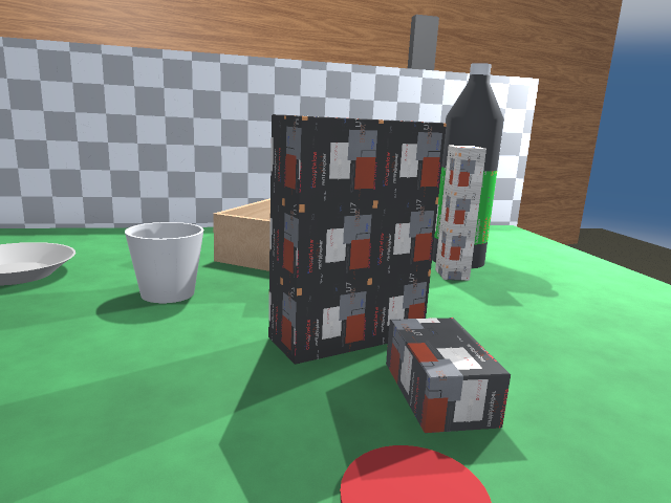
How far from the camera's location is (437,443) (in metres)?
0.356

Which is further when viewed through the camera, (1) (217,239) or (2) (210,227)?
(2) (210,227)

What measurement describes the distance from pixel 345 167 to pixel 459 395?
0.210 metres

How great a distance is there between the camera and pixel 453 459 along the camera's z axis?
33.4 centimetres

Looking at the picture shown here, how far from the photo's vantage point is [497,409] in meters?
0.372

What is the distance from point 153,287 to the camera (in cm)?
57.8

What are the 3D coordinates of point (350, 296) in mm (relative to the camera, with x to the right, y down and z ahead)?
(15, 43, 470)

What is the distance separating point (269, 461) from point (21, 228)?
79.0 cm

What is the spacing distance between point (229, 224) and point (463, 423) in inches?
18.70

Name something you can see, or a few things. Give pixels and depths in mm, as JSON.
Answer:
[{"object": "cup", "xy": [165, 259], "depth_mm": 564}, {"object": "box", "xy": [447, 375], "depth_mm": 358}]

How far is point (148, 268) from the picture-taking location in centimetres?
56.8

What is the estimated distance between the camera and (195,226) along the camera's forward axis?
0.625 metres

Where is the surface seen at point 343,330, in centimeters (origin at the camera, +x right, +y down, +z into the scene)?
(0.8, 7.7, 47.6)

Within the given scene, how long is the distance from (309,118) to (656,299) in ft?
1.895

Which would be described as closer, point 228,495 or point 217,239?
point 228,495

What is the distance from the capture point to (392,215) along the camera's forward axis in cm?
47.1

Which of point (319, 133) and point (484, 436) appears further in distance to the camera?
point (319, 133)

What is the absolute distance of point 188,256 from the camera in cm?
57.9
